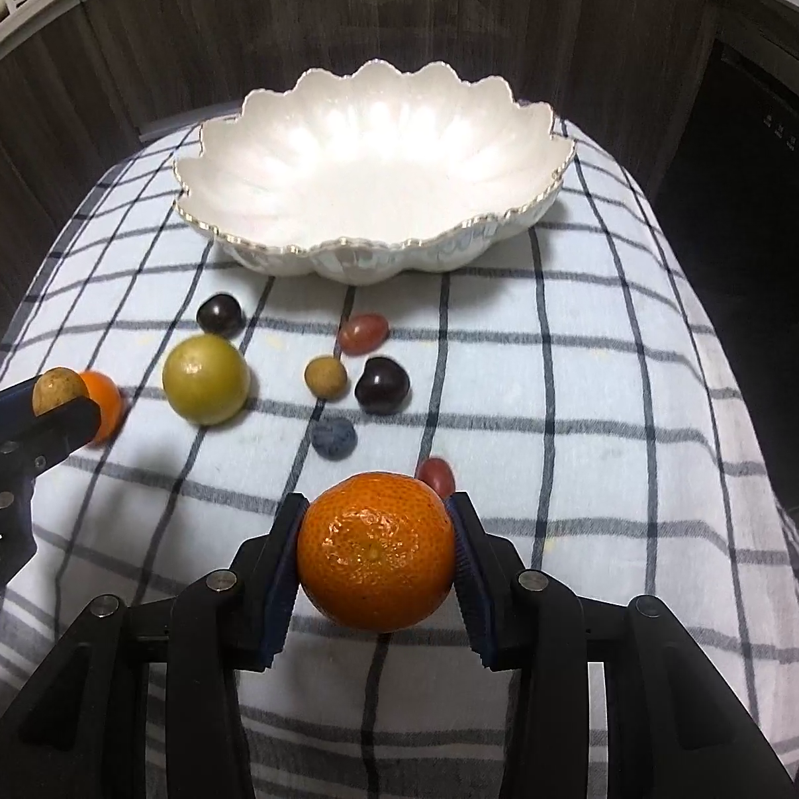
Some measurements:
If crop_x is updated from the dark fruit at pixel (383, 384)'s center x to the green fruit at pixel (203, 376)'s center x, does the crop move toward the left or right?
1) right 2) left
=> 2
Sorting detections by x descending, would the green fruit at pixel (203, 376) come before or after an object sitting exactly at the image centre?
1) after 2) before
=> 1
